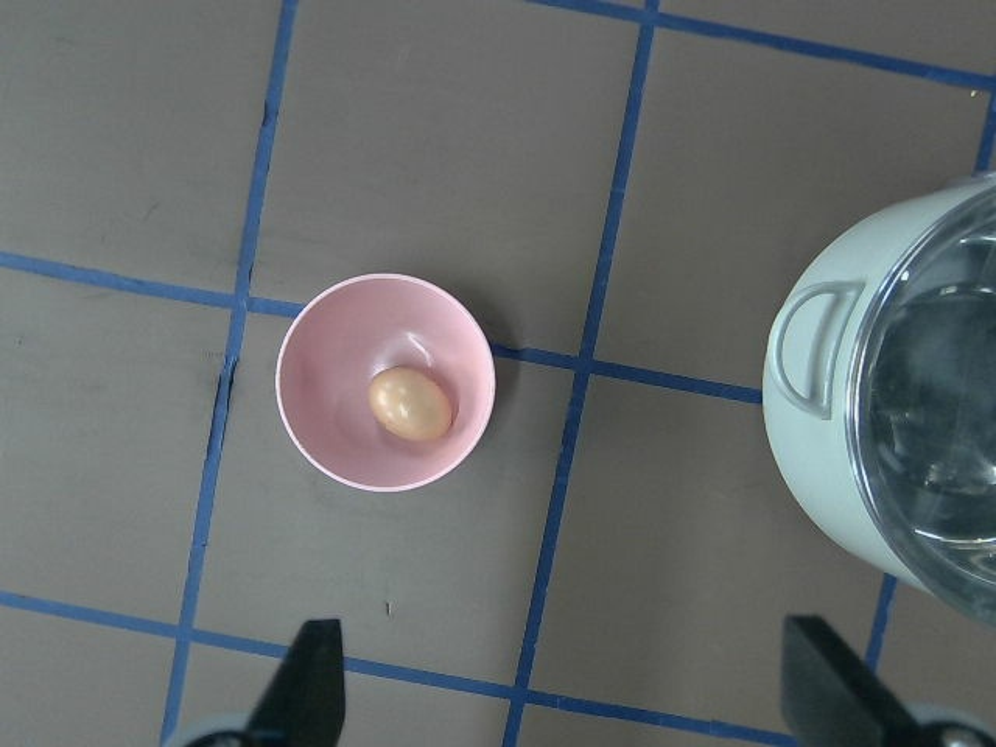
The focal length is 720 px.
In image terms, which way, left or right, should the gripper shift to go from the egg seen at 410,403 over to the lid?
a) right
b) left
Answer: a
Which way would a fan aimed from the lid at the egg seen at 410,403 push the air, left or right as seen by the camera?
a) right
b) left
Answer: b
